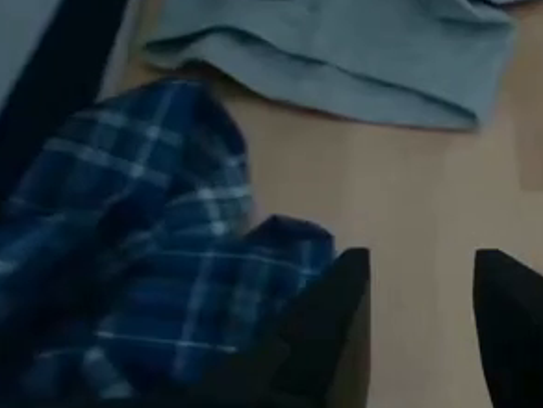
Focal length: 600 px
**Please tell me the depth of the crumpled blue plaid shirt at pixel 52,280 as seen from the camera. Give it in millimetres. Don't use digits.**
Two hundred thirty millimetres.

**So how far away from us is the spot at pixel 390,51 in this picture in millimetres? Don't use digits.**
Three hundred seventeen millimetres.

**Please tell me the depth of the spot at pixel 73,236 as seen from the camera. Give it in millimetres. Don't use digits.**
Two hundred thirty-three millimetres.

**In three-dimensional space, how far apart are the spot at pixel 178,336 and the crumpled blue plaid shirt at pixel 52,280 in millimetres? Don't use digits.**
Fifty-two millimetres.

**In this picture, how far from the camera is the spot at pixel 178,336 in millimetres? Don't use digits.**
Two hundred thirteen millimetres.

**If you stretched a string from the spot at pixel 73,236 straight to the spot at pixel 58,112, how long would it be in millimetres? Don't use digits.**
Seventy millimetres.

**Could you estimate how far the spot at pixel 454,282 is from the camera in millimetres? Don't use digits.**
Two hundred sixty-one millimetres.

